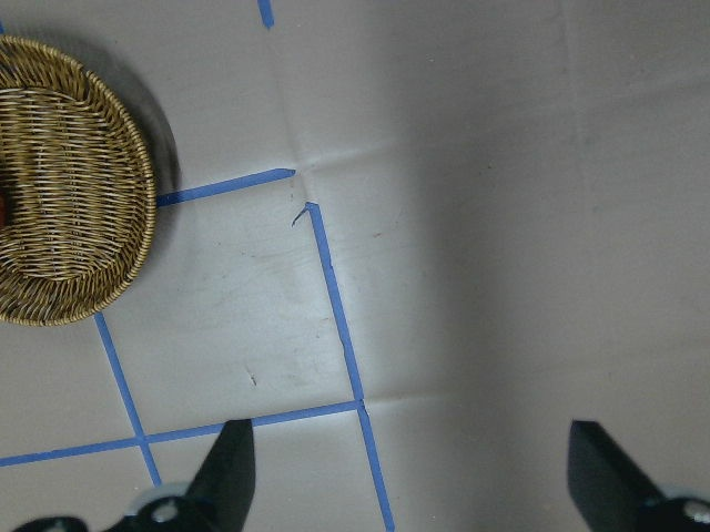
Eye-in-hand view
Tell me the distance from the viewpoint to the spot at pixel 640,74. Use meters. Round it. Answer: 0.42 meters
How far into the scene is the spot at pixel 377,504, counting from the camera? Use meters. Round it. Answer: 0.54 meters
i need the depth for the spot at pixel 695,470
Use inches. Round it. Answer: 20 inches
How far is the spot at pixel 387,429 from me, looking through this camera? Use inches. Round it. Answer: 20 inches
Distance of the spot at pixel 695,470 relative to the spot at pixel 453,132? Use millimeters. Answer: 405 millimeters
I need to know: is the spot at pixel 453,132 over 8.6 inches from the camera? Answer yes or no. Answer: yes
